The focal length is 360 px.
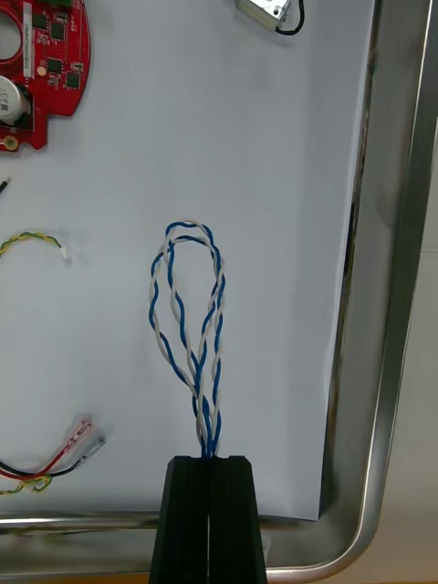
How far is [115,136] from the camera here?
0.165 metres

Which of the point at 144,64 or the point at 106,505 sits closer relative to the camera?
the point at 144,64

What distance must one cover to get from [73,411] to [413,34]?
9.19 inches

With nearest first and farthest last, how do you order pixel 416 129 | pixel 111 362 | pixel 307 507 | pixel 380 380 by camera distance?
pixel 416 129 → pixel 380 380 → pixel 111 362 → pixel 307 507

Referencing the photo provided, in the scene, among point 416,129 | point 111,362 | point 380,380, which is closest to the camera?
point 416,129

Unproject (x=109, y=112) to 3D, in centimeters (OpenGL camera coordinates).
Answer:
(-4.6, 8.1, -16.3)

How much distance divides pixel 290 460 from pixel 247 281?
0.108 meters

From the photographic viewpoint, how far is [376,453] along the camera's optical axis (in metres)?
0.175

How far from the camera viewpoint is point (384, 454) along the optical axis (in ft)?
0.575

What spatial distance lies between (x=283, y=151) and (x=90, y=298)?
0.118 meters

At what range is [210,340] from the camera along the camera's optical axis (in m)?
0.189

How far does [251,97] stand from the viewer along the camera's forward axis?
6.46 inches

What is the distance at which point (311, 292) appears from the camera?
186 millimetres

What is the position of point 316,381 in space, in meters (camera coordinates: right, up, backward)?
(0.057, -0.049, -0.197)

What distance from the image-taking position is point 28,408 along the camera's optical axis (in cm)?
19.2

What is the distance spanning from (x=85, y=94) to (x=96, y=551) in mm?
231

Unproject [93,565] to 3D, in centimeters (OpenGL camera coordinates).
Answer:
(-6.2, -14.4, -18.7)

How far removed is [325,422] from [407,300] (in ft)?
0.279

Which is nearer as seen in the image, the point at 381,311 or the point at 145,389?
the point at 381,311

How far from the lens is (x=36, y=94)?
156 mm

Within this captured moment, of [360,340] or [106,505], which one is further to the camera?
[106,505]

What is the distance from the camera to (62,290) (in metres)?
0.179

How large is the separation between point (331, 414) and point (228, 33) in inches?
7.76
